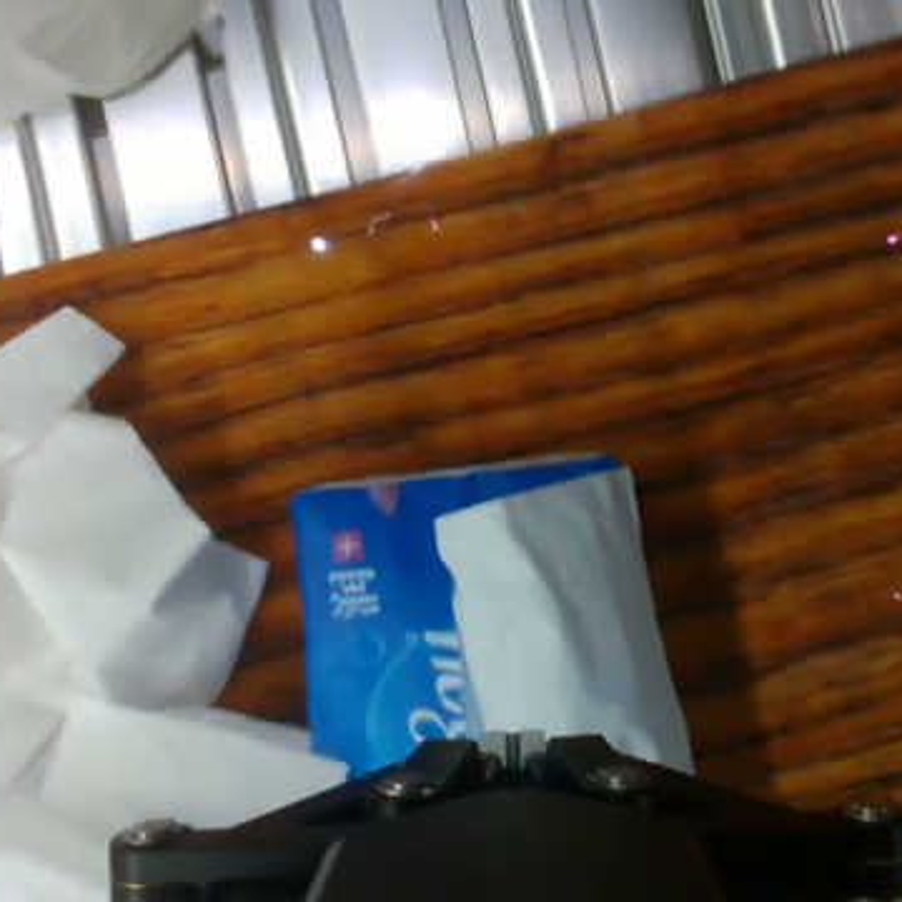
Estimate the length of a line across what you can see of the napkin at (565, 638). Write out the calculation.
Physical span ~ 5.4 cm
Edges: (468, 661), (654, 619)
Span in the image = sqrt((654 - 468)**2 + (661 - 619)**2) = 191 px
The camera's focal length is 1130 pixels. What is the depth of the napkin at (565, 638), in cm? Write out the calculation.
Distance = focal length * physical span / span in the image = 1130 * 5.4 / 191 = 31.9 cm
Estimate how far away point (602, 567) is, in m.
0.30
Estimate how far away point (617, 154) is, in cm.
36.7
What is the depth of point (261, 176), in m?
0.36
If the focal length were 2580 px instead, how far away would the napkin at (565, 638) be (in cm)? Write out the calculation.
Distance = focal length * physical span / span in the image = 2580 * 5.4 / 191 = 72.9 cm
